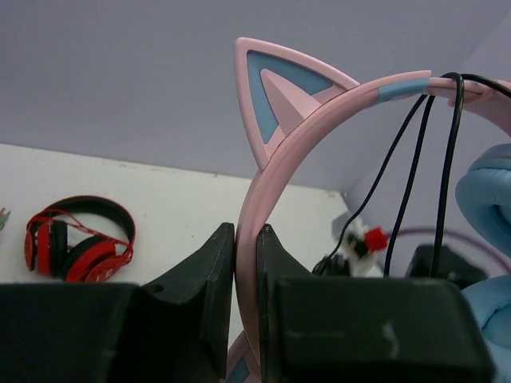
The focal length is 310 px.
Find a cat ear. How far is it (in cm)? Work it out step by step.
Location: (283, 84)
Edge pixels: (236, 44), (303, 120)
Apparent size = sqrt((303 - 236)**2 + (120 - 44)**2) = 101 px
True size ~ 3.9 cm
Distance = focal length * true size / apparent size = 310 * 3.9 / 101 = 12.0 cm
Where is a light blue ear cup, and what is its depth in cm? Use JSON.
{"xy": [483, 191], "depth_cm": 16.8}
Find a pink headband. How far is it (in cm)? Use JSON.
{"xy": [295, 99], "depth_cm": 12.8}
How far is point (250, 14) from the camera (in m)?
0.569
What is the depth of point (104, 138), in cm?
67.8
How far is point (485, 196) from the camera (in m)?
0.169
